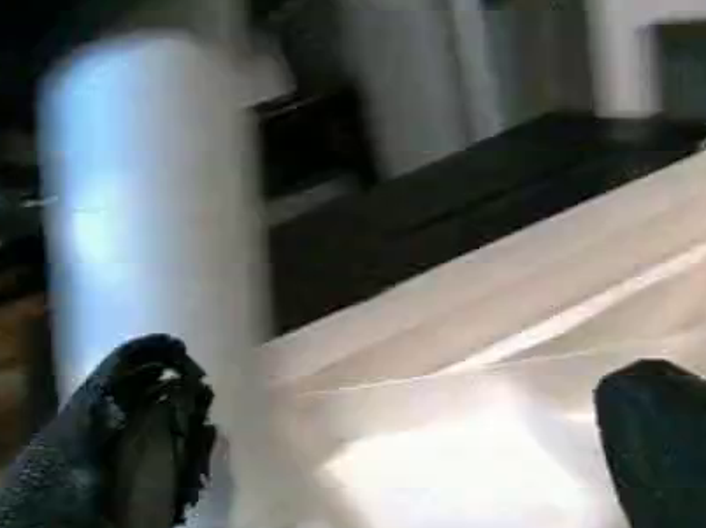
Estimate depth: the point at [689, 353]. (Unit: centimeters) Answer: Approximately 33.8cm.
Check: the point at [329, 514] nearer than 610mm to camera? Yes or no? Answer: yes
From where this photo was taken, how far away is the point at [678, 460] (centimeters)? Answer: It's about 7.7cm away.
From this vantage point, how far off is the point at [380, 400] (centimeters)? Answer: It's roughly 33.4cm from the lens.
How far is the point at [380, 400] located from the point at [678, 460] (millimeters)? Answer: Somewhere around 262mm.
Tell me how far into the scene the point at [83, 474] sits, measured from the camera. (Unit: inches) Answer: Its depth is about 2.4in.
